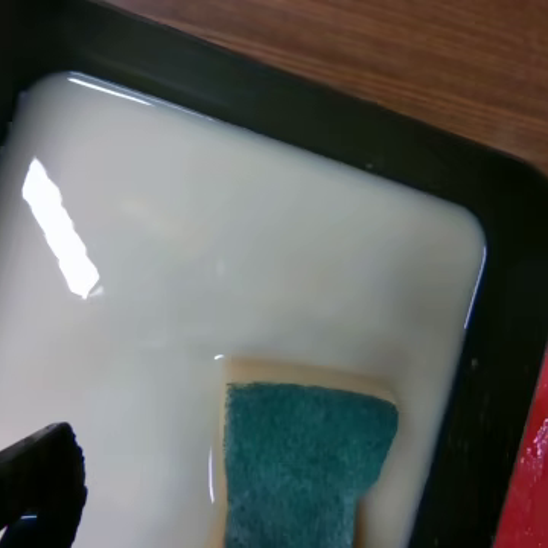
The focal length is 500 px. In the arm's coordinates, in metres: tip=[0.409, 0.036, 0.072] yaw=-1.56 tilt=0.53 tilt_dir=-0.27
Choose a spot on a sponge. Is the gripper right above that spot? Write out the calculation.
Sponge: at (309, 416)
Going straight down, the gripper lands at: (298, 398)
Offset right in the picture ≈ 0.003 m
Offset up in the picture ≈ -0.005 m
Picture right, in the arm's axes = (cos(yaw), sin(yaw)) = (cos(-1.56), sin(-1.56)) = (0.011, -1.000)
Picture up, in the arm's axes = (-sin(yaw), cos(yaw)) = (1.000, 0.011)
Move = offset right · picture right + offset up · picture up = 0.003 · (0.011, -1.000) + (-0.005) · (1.000, 0.011) = (-0.005, -0.003) m
Target = tip + move = (0.409, 0.036) + (-0.005, -0.003) = (0.404, 0.033) m
Length of the move = √((-0.005)² + (-0.003)²) = 0.006 m
Lined up (within 0.02 m)? 0.006 < 0.02, so yes
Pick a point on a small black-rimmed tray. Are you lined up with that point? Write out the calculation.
Small black-rimmed tray: at (201, 180)
Going straight down, the gripper lands at: (298, 398)
Offset right in the picture ≈ -0.032 m
Offset up in the picture ≈ 0.069 m
Picture right, in the arm's axes = (cos(yaw), sin(yaw)) = (cos(-1.56), sin(-1.56)) = (0.011, -1.000)
Picture up, in the arm's axes = (-sin(yaw), cos(yaw)) = (1.000, 0.011)
Move = offset right · picture right + offset up · picture up = -0.032 · (0.011, -1.000) + 0.069 · (1.000, 0.011) = (0.069, 0.033) m
Target = tip + move = (0.409, 0.036) + (0.069, 0.033) = (0.478, 0.069) m
Length of the move = √(0.069² + 0.033²) = 0.076 m
Lined up (within 0.02 m)? 0.076 ≥ 0.02, so no
